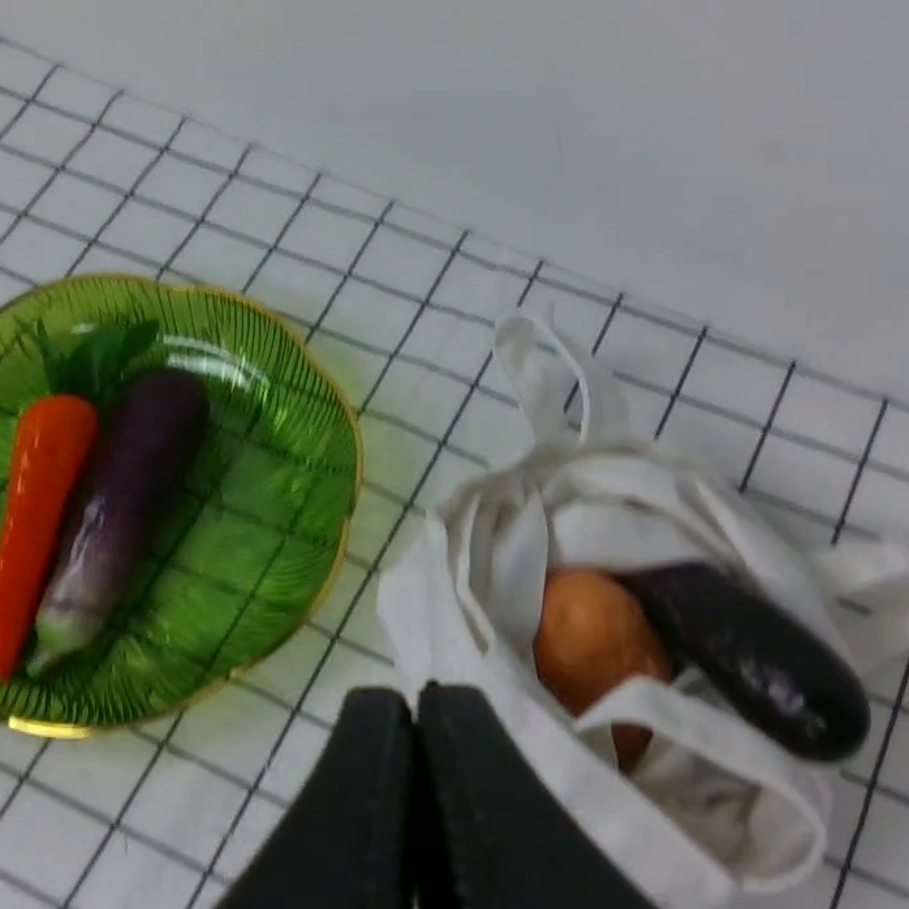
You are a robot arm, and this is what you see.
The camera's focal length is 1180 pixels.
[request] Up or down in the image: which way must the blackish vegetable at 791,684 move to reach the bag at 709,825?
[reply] down
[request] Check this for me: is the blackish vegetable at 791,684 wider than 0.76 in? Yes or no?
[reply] yes
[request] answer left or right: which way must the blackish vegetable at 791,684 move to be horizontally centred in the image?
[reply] left
